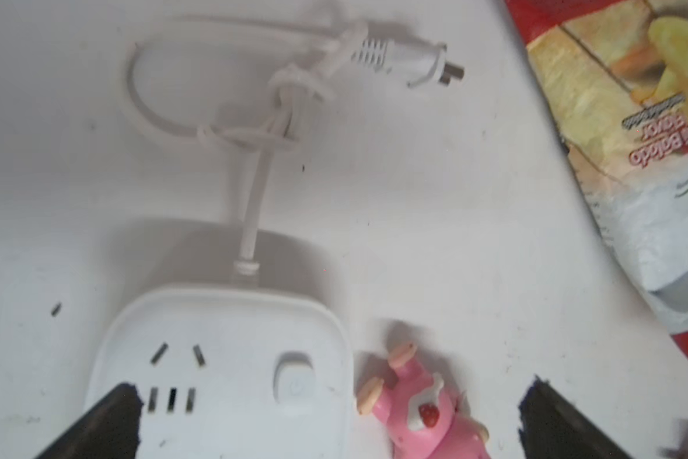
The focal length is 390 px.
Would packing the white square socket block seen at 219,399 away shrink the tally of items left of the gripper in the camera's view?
yes

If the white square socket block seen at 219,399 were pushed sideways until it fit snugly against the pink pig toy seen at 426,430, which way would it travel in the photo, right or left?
right

